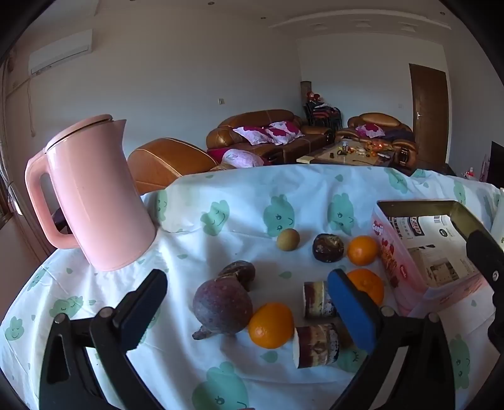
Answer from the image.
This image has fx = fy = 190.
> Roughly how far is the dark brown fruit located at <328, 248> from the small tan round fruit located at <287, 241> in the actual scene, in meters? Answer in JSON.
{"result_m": 0.049}
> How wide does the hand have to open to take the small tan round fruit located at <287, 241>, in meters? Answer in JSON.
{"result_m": 0.027}
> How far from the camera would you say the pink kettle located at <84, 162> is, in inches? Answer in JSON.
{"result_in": 6.8}
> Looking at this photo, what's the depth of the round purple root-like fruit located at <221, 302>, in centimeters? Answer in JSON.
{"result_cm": 12.9}
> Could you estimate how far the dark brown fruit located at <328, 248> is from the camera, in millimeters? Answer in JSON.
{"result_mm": 199}
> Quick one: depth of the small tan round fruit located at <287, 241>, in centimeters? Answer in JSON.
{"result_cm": 22.5}
